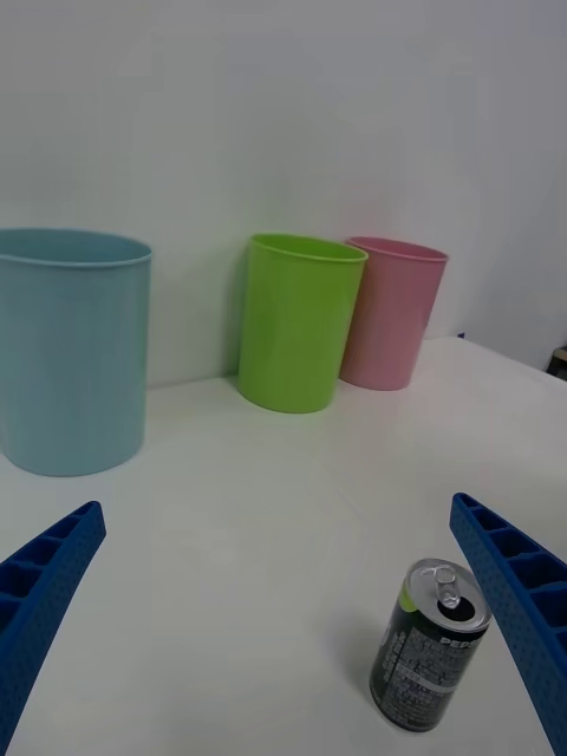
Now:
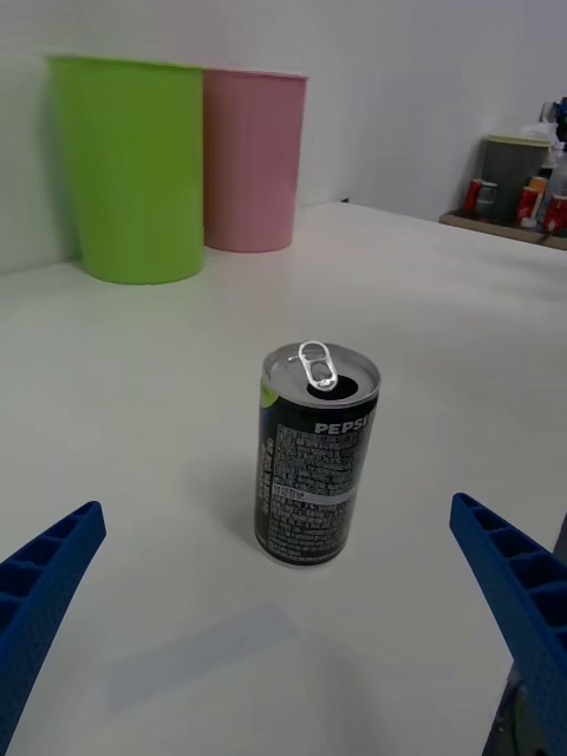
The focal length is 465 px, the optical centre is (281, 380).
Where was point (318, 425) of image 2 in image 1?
[443, 638]
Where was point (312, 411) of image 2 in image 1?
[441, 629]
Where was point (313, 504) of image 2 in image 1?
[425, 688]
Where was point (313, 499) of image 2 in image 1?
[426, 684]
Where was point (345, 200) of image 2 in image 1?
[461, 335]
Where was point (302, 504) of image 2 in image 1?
[417, 686]
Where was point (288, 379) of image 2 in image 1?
[423, 590]
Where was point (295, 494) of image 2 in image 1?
[414, 676]
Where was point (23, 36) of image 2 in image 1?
[238, 222]
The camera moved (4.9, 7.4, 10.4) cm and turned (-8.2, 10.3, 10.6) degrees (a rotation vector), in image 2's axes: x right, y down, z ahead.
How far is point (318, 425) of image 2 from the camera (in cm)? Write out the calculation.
Match in image 1: (443, 638)
Lens distortion: small
With the camera's turn undone = (443, 638) rotated by (8.2, -10.3, -10.6) degrees = (381, 524)
Shift in y = 524 - 425 = 99 px
Pixels from centre = 524 - 380 = 144 px
Depth = (focal length * move down - pixels from centre * move ahead) / shift = (465 * 7.4 - 144 * 10.4) / 99 = (3441 - 1497.6) / 99 = 1943.4 / 99 = 19.6 cm
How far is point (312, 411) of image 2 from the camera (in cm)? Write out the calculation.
Match in image 1: (441, 629)
Lens distortion: small
With the camera's turn undone = (441, 629) rotated by (8.2, -10.3, -10.6) degrees = (378, 517)
Shift in y = 517 - 411 = 106 px
Pixels from centre = 517 - 380 = 137 px
Depth = (focal length * move down - pixels from centre * move ahead) / shift = (465 * 7.4 - 137 * 10.4) / 106 = (3441 - 1424.8) / 106 = 2016.2 / 106 = 19.0 cm
